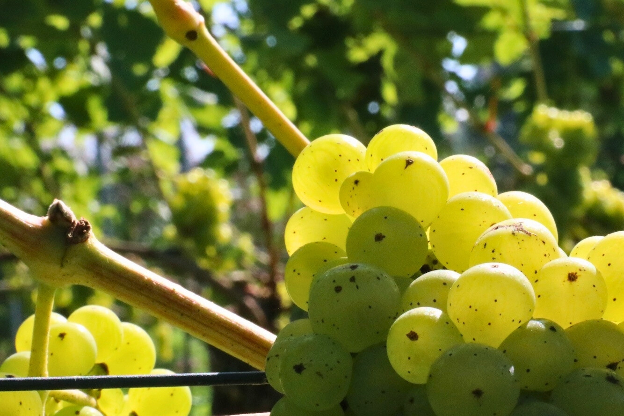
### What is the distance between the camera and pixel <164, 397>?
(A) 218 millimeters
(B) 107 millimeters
(A) 218 millimeters

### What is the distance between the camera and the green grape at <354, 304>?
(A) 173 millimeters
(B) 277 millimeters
(A) 173 millimeters

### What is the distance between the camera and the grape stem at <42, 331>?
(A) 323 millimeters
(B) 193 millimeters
(B) 193 millimeters

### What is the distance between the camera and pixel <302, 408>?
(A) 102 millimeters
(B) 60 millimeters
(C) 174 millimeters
(C) 174 millimeters

